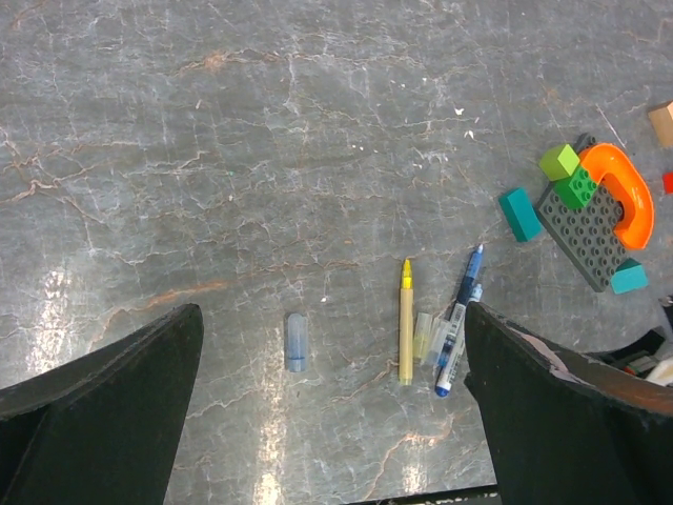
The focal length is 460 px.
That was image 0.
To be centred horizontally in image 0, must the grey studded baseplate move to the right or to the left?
Left
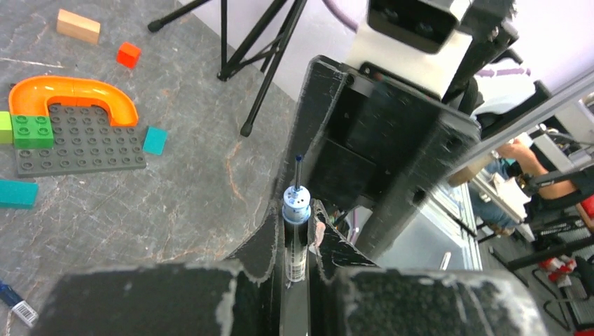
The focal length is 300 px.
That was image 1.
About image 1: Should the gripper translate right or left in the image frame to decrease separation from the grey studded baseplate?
Left
